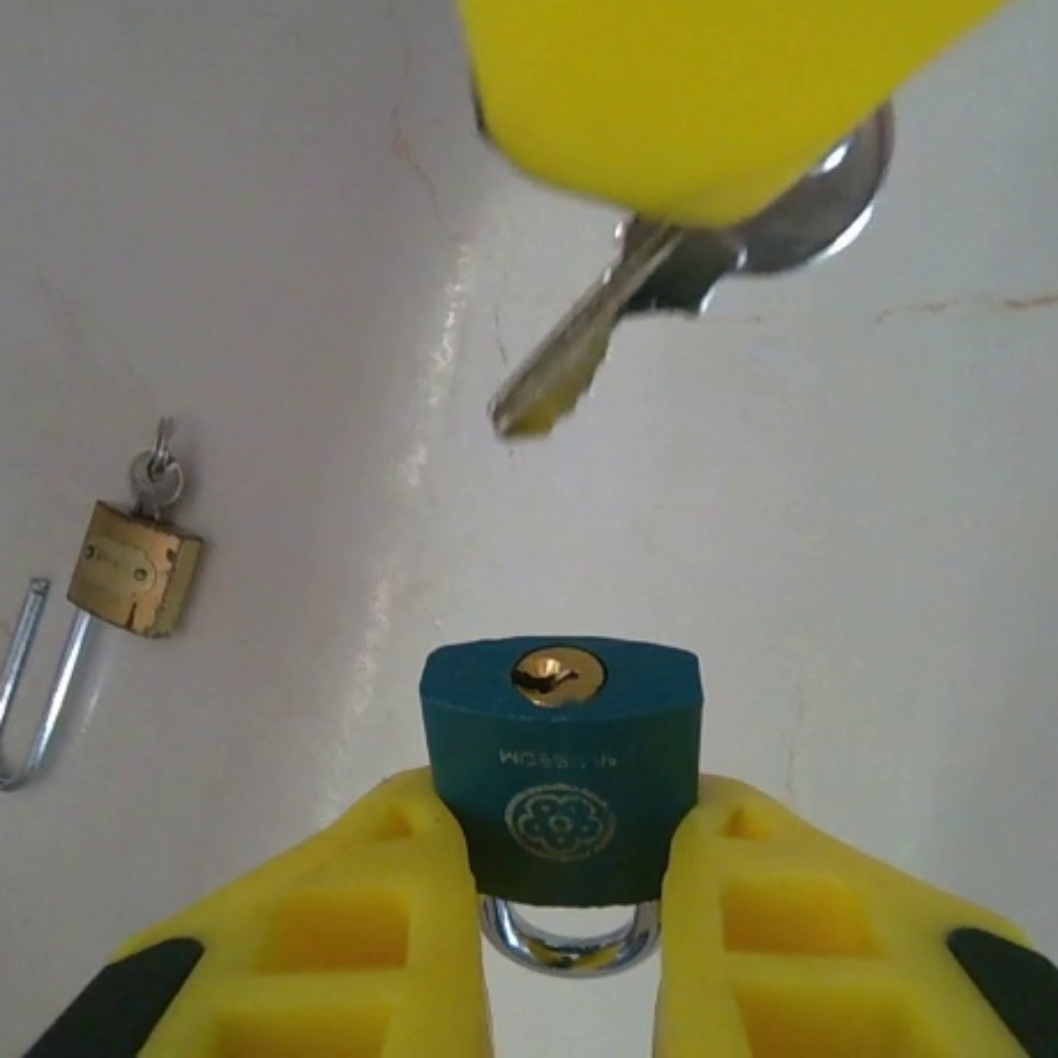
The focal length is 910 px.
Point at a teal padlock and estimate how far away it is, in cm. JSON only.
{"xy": [561, 747], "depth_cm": 7.5}
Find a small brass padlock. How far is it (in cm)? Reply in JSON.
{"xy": [134, 570], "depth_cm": 21.2}
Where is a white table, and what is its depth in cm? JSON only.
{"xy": [1022, 644], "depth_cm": 16.7}
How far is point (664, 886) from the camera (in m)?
0.07
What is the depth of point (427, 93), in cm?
21.7
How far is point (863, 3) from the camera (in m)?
0.04
